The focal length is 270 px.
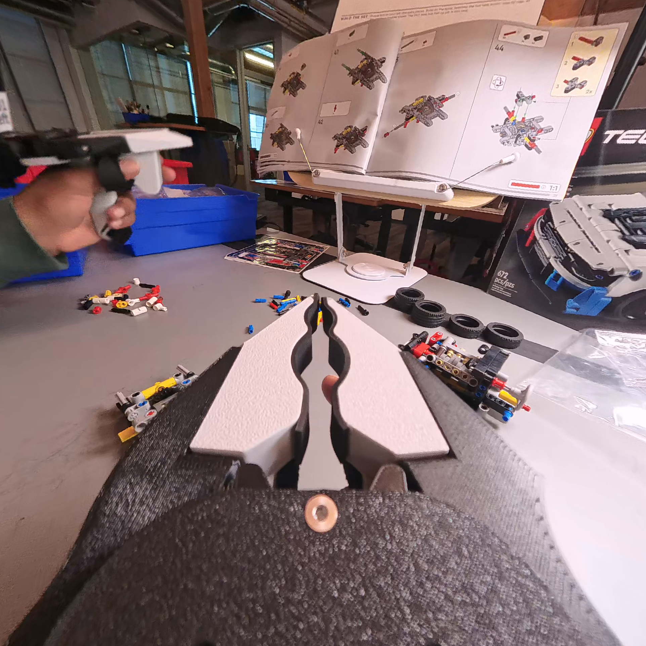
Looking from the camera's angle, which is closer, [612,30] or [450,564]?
[450,564]

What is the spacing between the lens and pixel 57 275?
0.416 m

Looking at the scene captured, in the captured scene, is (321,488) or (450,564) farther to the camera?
(321,488)

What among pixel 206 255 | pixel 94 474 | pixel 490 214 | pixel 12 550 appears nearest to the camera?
pixel 12 550

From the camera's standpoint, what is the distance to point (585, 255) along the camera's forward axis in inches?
14.44

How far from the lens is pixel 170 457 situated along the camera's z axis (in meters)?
0.062

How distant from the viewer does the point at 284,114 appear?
0.467m

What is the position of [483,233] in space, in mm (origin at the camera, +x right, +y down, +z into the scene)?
(937, -524, 1584)

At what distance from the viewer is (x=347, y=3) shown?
1.370ft

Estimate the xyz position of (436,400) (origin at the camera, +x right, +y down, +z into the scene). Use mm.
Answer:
(32, 22, 76)

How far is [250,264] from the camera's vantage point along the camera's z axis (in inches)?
20.75

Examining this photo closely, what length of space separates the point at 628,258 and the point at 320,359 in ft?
1.307

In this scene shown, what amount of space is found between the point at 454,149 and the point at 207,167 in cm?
369.6

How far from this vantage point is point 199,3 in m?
3.283

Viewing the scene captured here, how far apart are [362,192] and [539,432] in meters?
0.375

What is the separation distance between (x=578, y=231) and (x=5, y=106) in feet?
2.167

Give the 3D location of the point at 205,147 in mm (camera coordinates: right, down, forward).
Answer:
(-1357, -2028, 3133)

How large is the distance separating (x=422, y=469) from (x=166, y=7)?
6.390 m

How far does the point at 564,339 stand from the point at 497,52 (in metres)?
0.374

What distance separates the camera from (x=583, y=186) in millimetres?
353

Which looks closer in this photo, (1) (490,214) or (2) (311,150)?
(2) (311,150)

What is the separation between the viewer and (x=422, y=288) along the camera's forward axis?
485 millimetres

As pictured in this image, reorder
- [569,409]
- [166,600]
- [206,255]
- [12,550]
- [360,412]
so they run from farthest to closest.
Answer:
1. [206,255]
2. [569,409]
3. [12,550]
4. [360,412]
5. [166,600]
